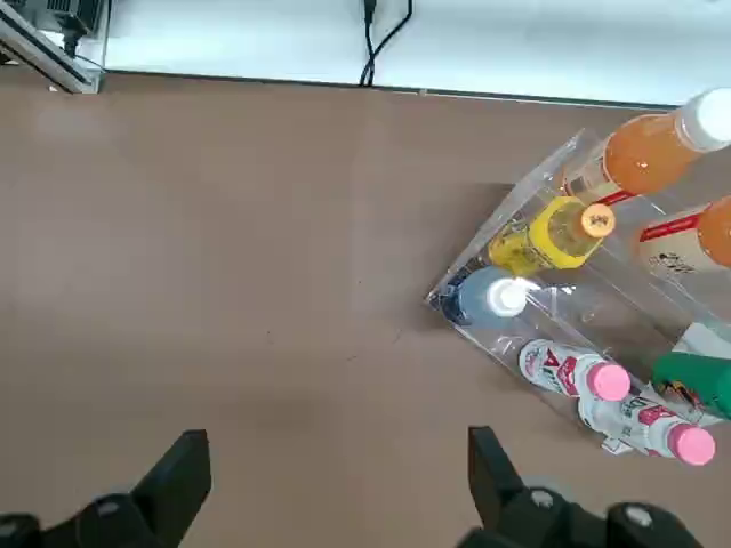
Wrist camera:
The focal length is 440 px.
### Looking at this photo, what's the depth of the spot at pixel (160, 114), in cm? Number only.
68.2

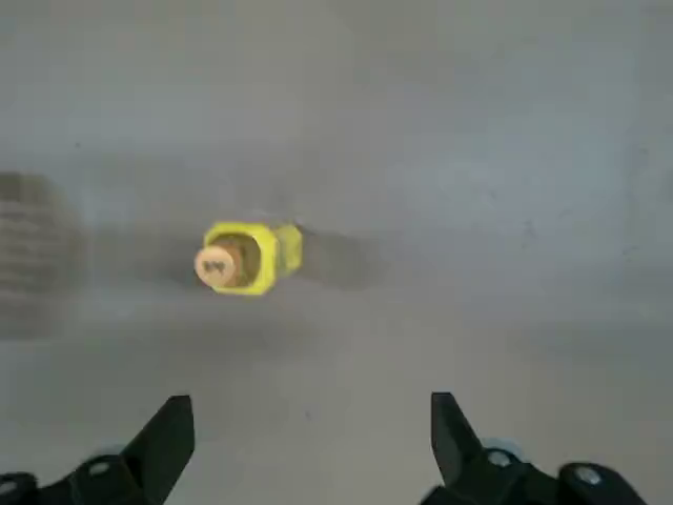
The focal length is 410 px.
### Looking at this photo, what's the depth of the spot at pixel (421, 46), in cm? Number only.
47.3

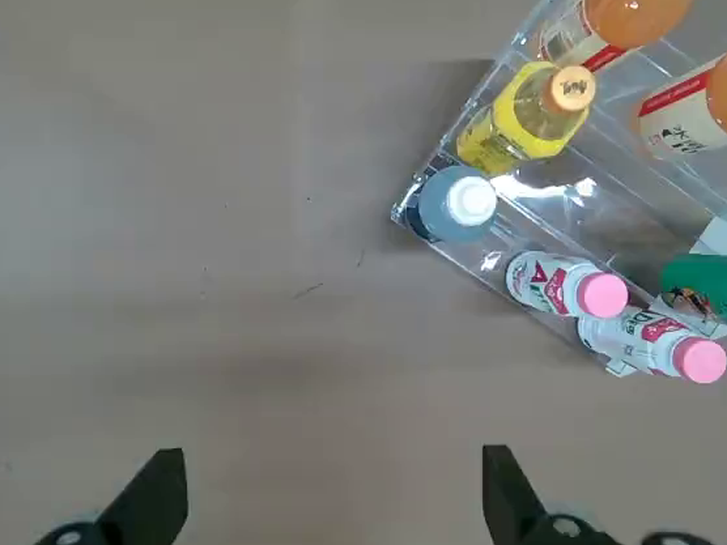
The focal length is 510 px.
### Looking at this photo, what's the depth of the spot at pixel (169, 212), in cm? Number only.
62.2

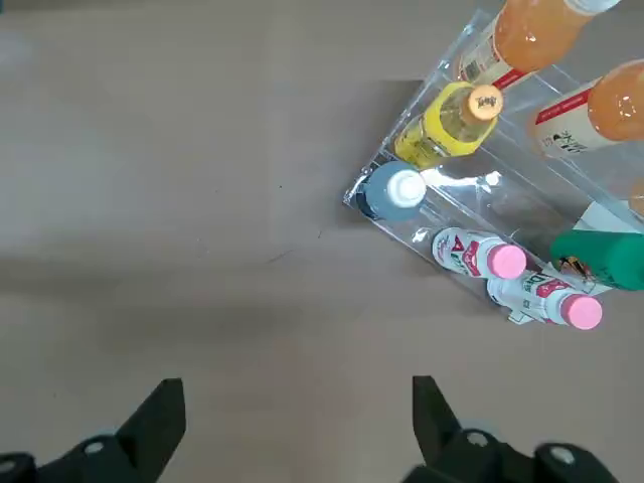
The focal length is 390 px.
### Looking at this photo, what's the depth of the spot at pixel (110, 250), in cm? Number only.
62.6

